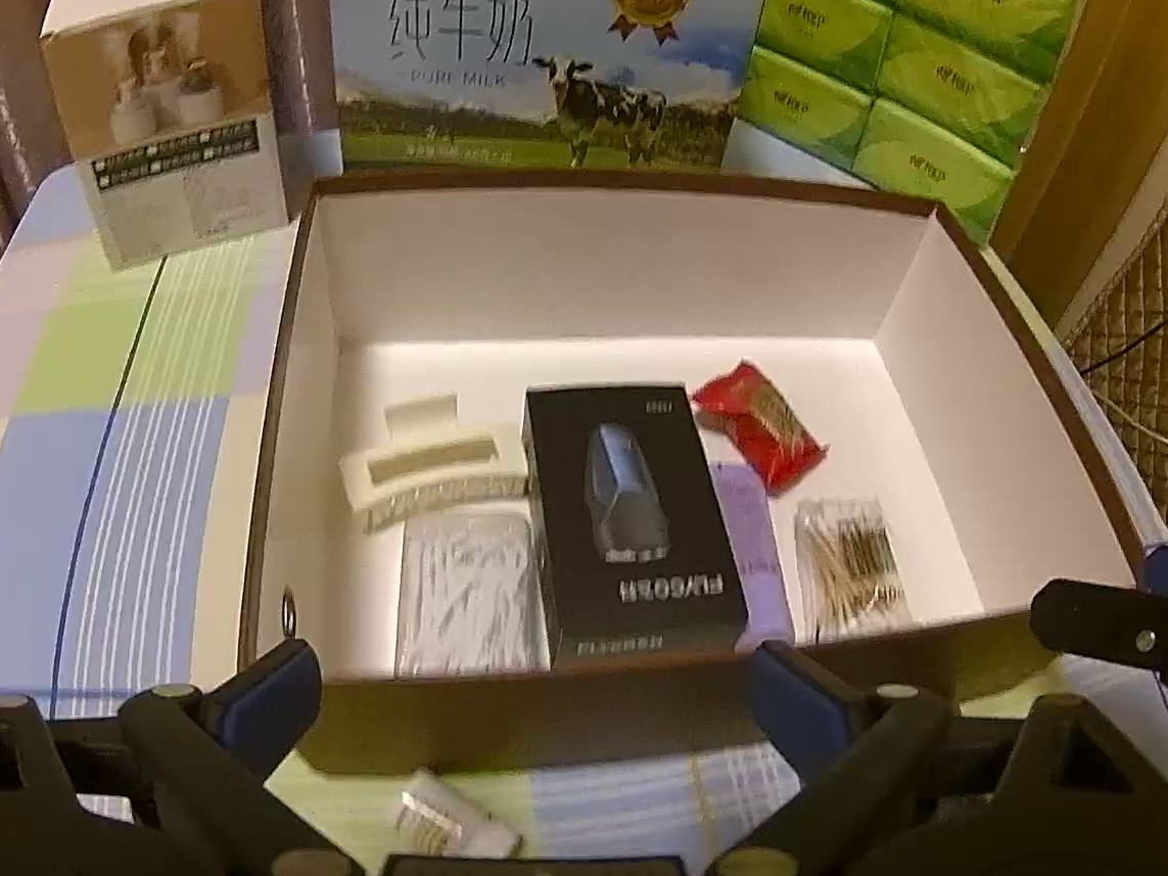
[request] Quick one: tapping the red snack packet seen at (757, 423) to move it nearer the small white packet seen at (451, 819). right or left side, as seen in the image?
A. right
B. left
[reply] A
[request] Imagine a barrier running down the left edge of the frame. Which would be nearer to it sideways, the red snack packet seen at (757, 423) or the small white packet seen at (451, 819)?
A. the red snack packet
B. the small white packet
[reply] B
